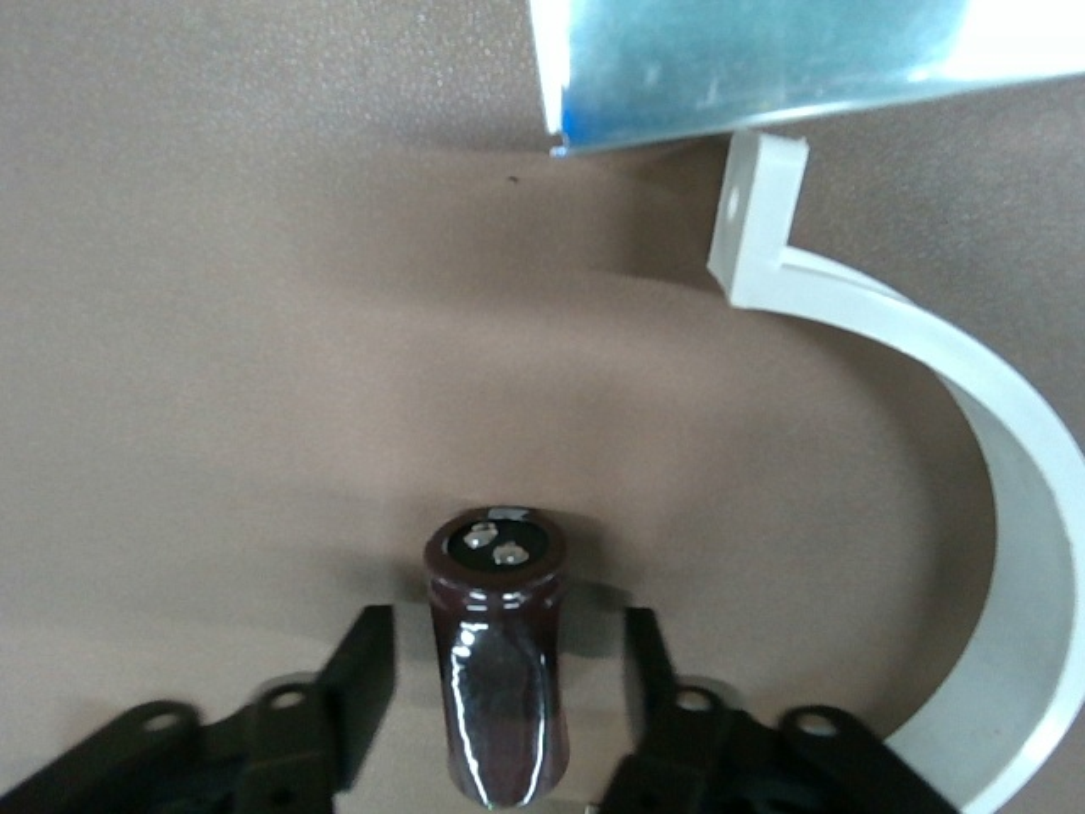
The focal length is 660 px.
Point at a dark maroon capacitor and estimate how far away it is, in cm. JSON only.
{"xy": [495, 560], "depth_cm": 13.4}
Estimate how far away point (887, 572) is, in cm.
15.1
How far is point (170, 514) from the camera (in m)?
0.155
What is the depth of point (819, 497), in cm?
14.5
